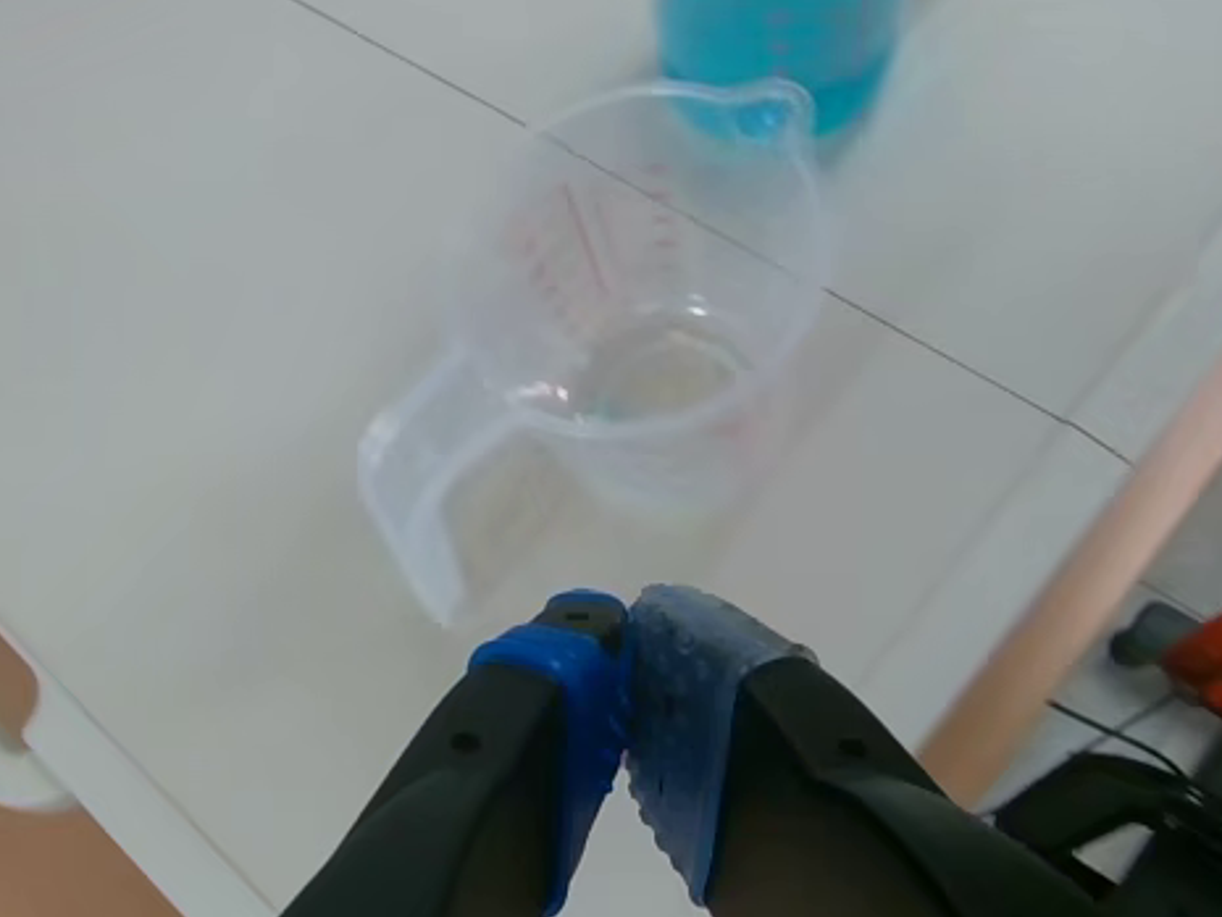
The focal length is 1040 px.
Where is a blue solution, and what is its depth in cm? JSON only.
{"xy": [781, 30], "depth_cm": 29.0}
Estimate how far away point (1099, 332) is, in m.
0.30
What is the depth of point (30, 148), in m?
0.42
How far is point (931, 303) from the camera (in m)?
0.32
